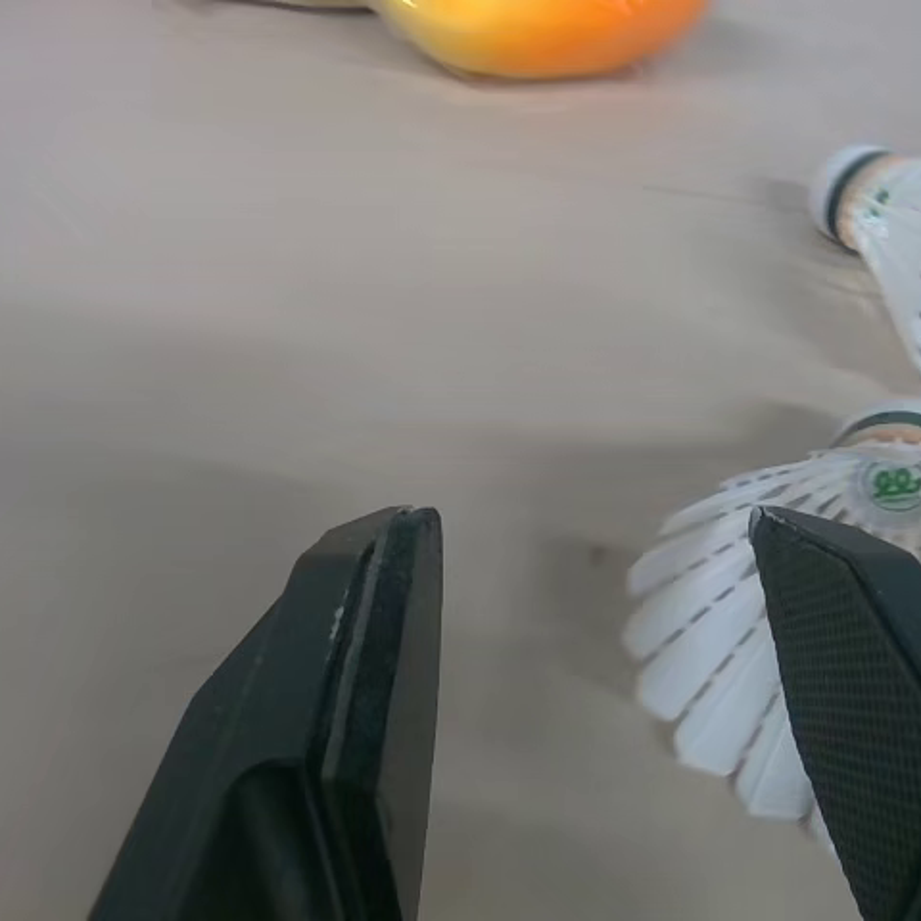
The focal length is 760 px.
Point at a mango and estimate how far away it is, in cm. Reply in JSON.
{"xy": [540, 29], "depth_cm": 24.4}
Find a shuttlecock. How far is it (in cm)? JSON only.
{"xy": [708, 624], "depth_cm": 12.3}
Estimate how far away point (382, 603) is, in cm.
7.1
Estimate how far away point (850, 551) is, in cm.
7.8
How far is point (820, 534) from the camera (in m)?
0.085
